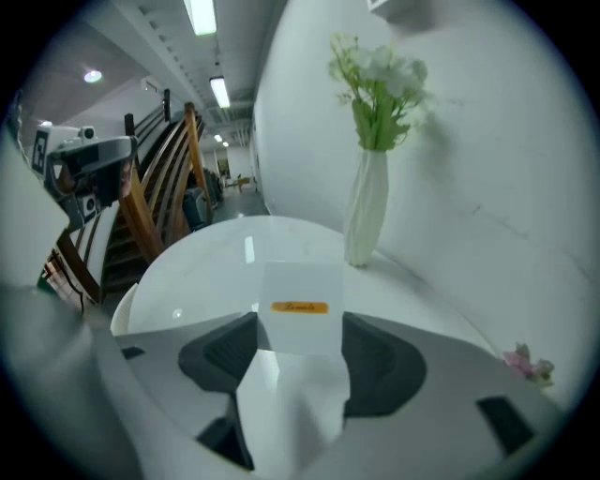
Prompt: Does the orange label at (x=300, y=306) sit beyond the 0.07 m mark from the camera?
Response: Yes

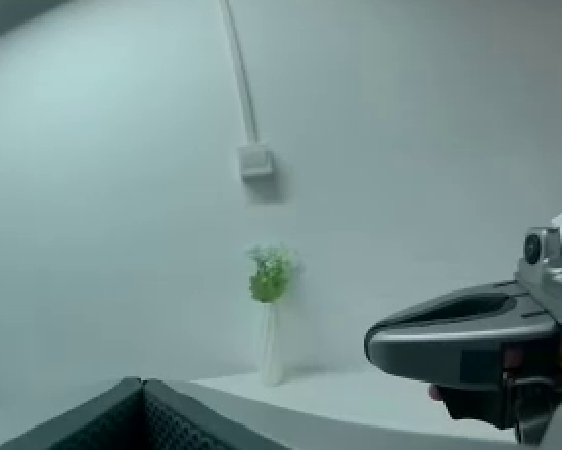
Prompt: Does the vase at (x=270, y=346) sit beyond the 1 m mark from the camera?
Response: No

